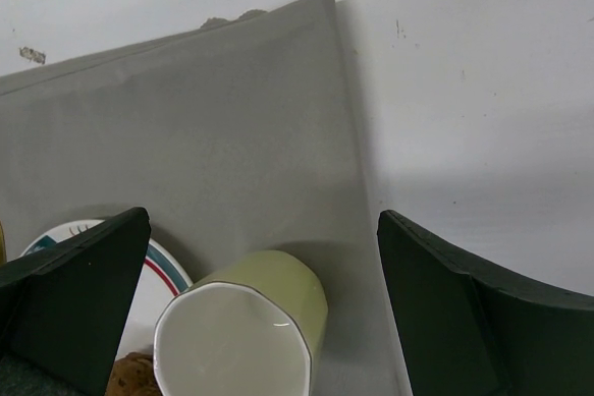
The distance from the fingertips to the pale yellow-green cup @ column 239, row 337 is 148 millimetres.
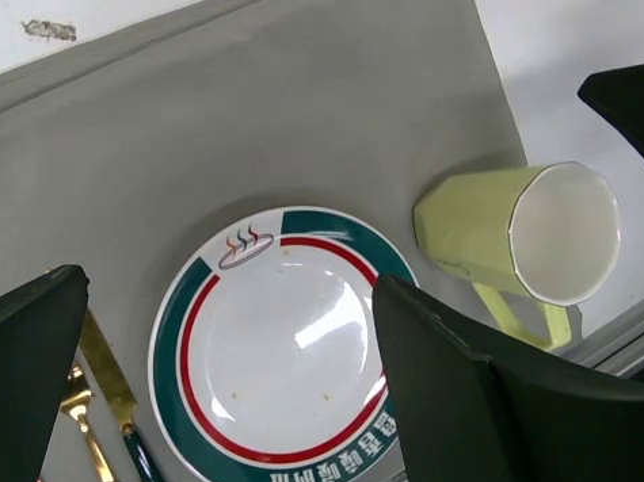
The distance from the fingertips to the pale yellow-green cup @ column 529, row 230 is 271 millimetres.
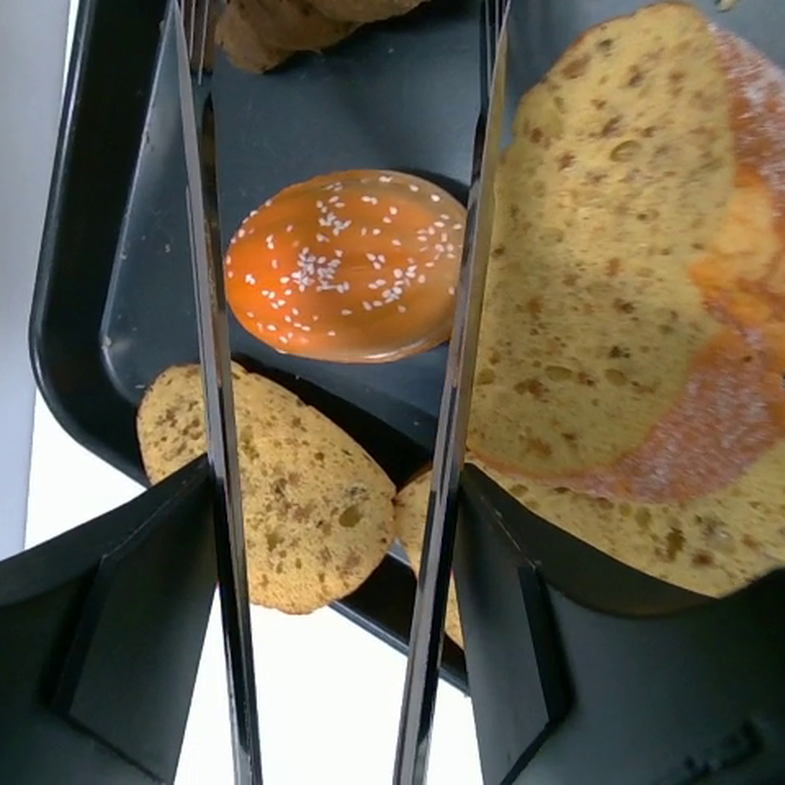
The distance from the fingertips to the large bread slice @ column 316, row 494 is 55 millimetres.
